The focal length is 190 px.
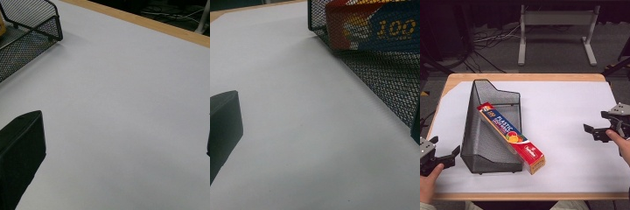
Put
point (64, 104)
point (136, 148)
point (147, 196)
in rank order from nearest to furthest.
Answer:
point (147, 196) < point (136, 148) < point (64, 104)

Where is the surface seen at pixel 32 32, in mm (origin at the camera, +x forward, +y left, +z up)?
(303, 116, 115)

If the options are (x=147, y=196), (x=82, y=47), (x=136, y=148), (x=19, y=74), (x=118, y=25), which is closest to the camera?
(x=147, y=196)

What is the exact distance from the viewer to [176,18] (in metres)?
1.788

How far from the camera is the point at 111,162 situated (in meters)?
0.226

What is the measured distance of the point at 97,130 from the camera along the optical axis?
0.254 metres

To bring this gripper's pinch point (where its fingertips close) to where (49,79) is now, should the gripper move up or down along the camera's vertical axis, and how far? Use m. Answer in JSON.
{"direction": "up", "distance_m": 0.049}

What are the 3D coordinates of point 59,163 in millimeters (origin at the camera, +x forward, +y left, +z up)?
(227, 53, -69)

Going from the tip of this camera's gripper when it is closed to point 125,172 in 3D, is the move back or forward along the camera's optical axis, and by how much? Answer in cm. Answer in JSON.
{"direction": "forward", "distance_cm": 10.5}

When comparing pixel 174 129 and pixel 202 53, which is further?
pixel 202 53

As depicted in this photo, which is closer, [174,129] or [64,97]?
[174,129]

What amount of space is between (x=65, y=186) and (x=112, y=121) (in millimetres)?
101

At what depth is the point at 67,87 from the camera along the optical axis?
1.003ft

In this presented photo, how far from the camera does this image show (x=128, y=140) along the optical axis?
0.797ft

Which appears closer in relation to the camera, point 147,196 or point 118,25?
point 147,196

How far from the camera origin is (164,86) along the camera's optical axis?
0.301 metres

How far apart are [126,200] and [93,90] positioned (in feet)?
0.540

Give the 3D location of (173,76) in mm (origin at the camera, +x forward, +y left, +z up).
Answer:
(313, -114, 47)

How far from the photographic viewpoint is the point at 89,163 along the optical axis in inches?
8.89

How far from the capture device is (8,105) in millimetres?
285

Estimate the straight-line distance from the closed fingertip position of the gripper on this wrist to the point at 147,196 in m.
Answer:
0.131

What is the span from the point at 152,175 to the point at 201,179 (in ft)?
0.178

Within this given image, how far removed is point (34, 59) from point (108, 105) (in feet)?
0.566

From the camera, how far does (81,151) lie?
23.5 centimetres

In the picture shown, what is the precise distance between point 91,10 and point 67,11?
0.190 feet

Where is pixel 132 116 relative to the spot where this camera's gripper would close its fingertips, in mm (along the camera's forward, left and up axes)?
(155, -27, -9)

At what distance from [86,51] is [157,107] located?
17.9 centimetres
